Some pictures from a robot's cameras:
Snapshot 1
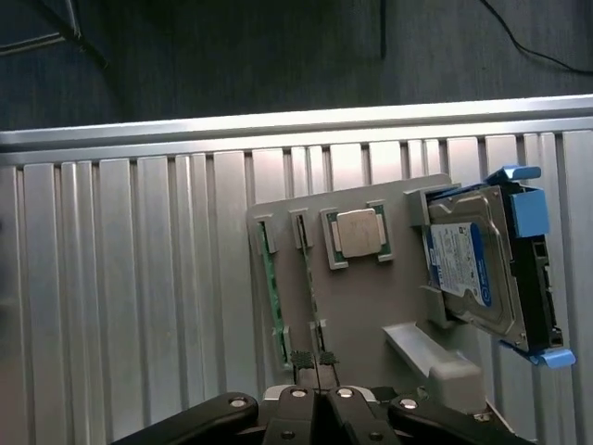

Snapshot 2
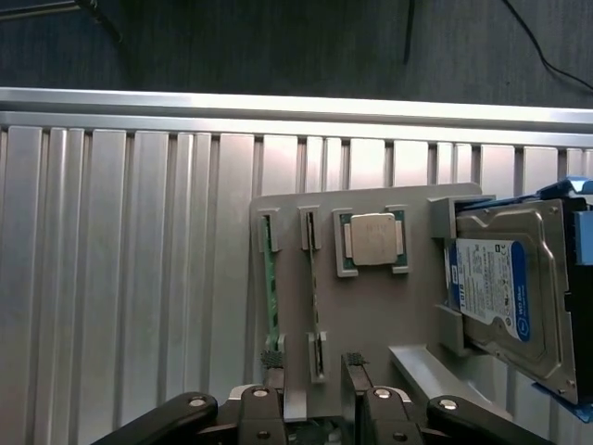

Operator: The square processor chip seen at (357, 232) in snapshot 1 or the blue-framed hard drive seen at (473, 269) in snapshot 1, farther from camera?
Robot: square processor chip
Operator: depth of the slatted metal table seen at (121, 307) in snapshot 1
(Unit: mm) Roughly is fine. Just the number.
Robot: 371
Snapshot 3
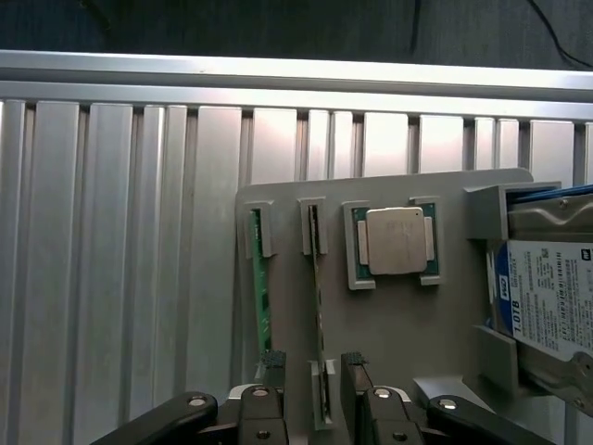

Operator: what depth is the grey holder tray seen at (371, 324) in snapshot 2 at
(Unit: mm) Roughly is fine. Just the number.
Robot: 323
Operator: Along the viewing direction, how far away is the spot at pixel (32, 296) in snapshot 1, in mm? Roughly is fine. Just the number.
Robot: 372
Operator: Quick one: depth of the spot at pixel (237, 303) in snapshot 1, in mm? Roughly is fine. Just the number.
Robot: 370
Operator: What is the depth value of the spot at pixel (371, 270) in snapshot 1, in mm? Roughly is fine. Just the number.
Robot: 363
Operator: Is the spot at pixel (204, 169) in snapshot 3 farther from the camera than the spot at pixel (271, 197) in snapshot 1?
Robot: no
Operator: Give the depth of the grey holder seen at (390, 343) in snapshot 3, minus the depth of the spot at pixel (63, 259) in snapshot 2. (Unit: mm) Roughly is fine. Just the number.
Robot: -83
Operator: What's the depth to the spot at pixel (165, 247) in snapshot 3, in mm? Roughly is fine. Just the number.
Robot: 263
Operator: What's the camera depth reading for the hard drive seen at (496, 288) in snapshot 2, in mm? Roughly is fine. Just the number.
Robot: 236
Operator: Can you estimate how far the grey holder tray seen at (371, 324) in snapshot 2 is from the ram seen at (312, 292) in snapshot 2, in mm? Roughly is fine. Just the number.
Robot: 60
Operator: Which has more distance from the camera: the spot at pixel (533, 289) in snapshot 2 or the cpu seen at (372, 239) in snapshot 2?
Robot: cpu seen at (372, 239) in snapshot 2
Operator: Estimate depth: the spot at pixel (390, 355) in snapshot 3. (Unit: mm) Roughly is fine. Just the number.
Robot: 251
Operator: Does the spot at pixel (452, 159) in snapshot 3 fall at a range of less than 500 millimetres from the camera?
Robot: yes
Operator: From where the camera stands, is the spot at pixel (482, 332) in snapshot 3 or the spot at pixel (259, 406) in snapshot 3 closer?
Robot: spot at pixel (259, 406) in snapshot 3
